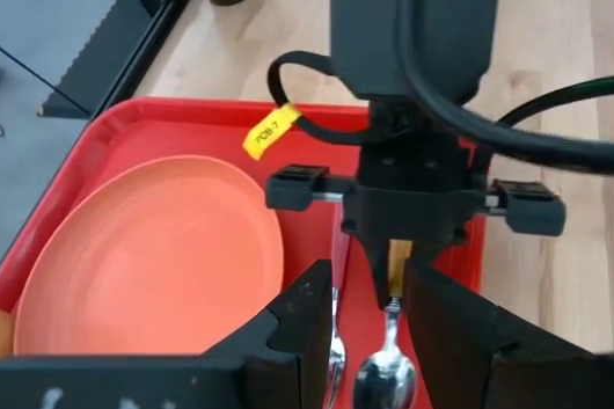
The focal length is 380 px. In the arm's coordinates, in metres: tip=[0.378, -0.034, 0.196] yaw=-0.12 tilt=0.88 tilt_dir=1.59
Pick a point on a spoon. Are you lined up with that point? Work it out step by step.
Spoon: at (386, 375)
Where the gripper would land if lowered vertically: (393, 365)
Offset right in the image ≈ -0.005 m
Offset up in the image ≈ -0.007 m
Image right, in the arm's axes = (cos(yaw), sin(yaw)) = (cos(-0.12), sin(-0.12)) = (0.993, -0.120)
Image up, in the arm's axes = (-sin(yaw), cos(yaw)) = (0.120, 0.993)
Move = offset right · image right + offset up · image up = -0.005 · (0.993, -0.120) + (-0.007) · (0.120, 0.993) = (-0.006, -0.006) m
Target = tip + move = (0.378, -0.034) + (-0.006, -0.006) = (0.372, -0.040) m
Length of the move = √((-0.006)² + (-0.006)²) = 0.008 m
Lined up (within 0.02 m)? 0.008 < 0.02, so yes
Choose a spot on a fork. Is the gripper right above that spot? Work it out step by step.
Fork: at (340, 264)
Where the gripper would land if lowered vertically: (393, 365)
Offset right in the image ≈ -0.041 m
Offset up in the image ≈ 0.086 m
Image right, in the arm's axes = (cos(yaw), sin(yaw)) = (cos(-0.12), sin(-0.12)) = (0.993, -0.120)
Image up, in the arm's axes = (-sin(yaw), cos(yaw)) = (0.120, 0.993)
Move = offset right · image right + offset up · image up = -0.041 · (0.993, -0.120) + 0.086 · (0.120, 0.993) = (-0.030, 0.090) m
Target = tip + move = (0.378, -0.034) + (-0.030, 0.090) = (0.348, 0.056) m
Length of the move = √((-0.030)² + 0.090²) = 0.095 m
Lined up (within 0.02 m)? 0.095 ≥ 0.02, so no
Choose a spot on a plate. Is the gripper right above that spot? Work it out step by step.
Plate: at (158, 271)
Where the gripper would land if lowered vertically: (393, 365)
Offset right in the image ≈ -0.223 m
Offset up in the image ≈ 0.093 m
Image right, in the arm's axes = (cos(yaw), sin(yaw)) = (cos(-0.12), sin(-0.12)) = (0.993, -0.120)
Image up, in the arm's axes = (-sin(yaw), cos(yaw)) = (0.120, 0.993)
Move = offset right · image right + offset up · image up = -0.223 · (0.993, -0.120) + 0.093 · (0.120, 0.993) = (-0.210, 0.119) m
Target = tip + move = (0.378, -0.034) + (-0.210, 0.119) = (0.168, 0.085) m
Length of the move = √((-0.210)² + 0.119²) = 0.241 m
Lined up (within 0.02 m)? 0.241 ≥ 0.02, so no
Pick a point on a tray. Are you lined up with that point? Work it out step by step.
Tray: at (150, 129)
Where the gripper would land if lowered vertically: (393, 365)
Offset right in the image ≈ -0.275 m
Offset up in the image ≈ 0.277 m
Image right, in the arm's axes = (cos(yaw), sin(yaw)) = (cos(-0.12), sin(-0.12)) = (0.993, -0.120)
Image up, in the arm's axes = (-sin(yaw), cos(yaw)) = (0.120, 0.993)
Move = offset right · image right + offset up · image up = -0.275 · (0.993, -0.120) + 0.277 · (0.120, 0.993) = (-0.240, 0.308) m
Target = tip + move = (0.378, -0.034) + (-0.240, 0.308) = (0.138, 0.274) m
Length of the move = √((-0.240)² + 0.308²) = 0.390 m
Lined up (within 0.02 m)? 0.390 ≥ 0.02, so no
